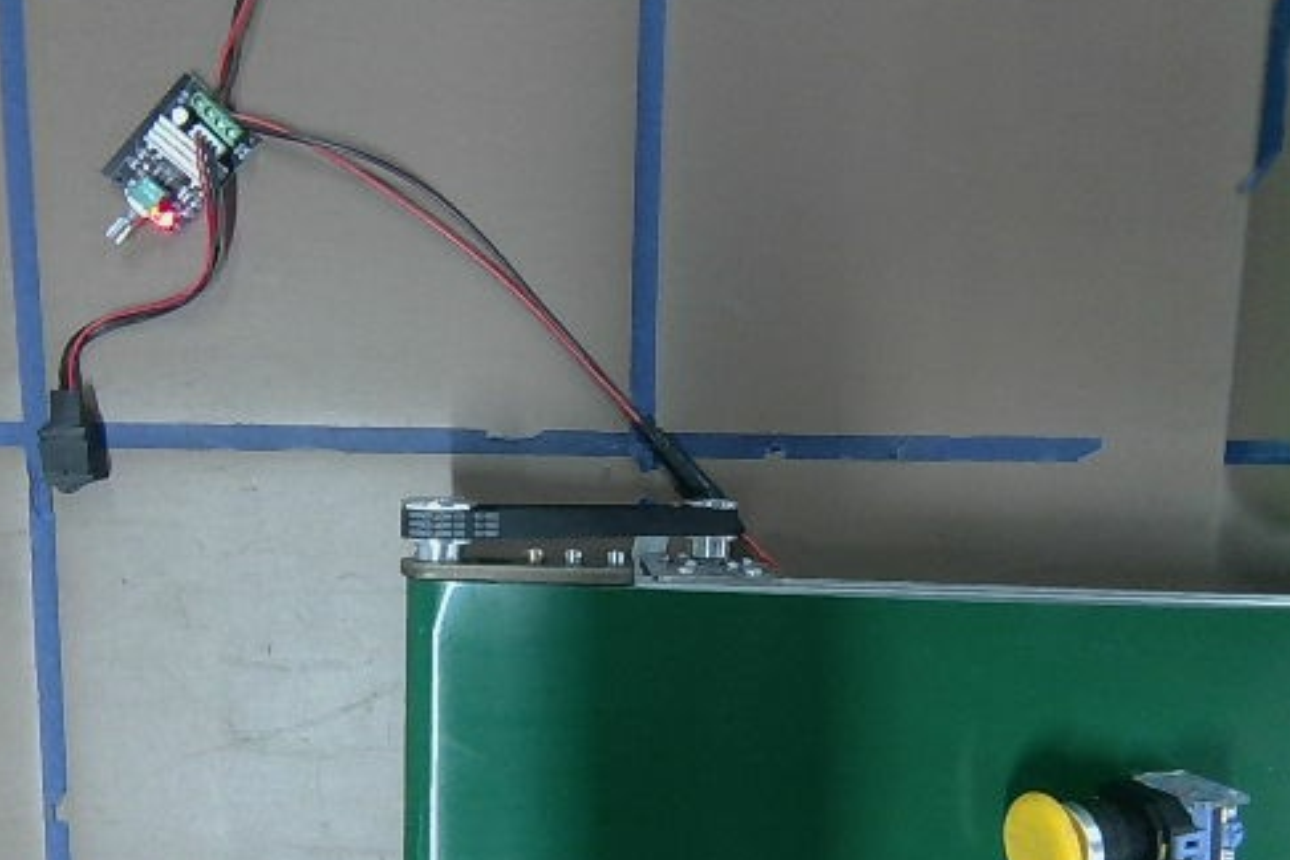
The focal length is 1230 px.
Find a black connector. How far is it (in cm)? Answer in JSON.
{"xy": [75, 439], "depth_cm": 46.9}
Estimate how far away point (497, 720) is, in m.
0.432
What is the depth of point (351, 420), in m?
0.485
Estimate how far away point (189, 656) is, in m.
0.499
